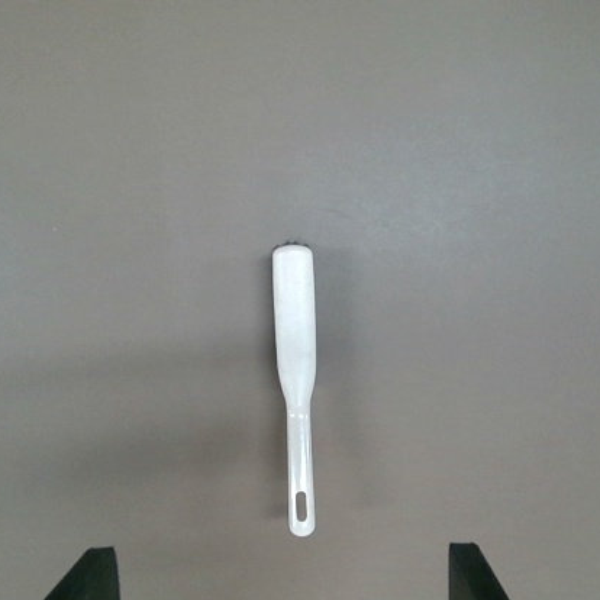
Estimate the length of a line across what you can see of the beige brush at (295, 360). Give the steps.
True span ~ 27.4 cm
Opposite edges: (292, 245), (301, 536)
Apparent span = sqrt((301 - 292)**2 + (536 - 245)**2) = 291 px
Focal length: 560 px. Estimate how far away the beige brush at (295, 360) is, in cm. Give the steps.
Depth = focal length * true span / apparent span = 560 * 27.4 / 291 = 52.7 cm
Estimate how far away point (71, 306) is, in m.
0.58
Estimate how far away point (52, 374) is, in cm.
59.1
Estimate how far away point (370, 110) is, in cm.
55.8
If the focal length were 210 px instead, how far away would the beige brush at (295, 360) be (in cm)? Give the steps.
Depth = focal length * true span / apparent span = 210 * 27.4 / 291 = 19.8 cm
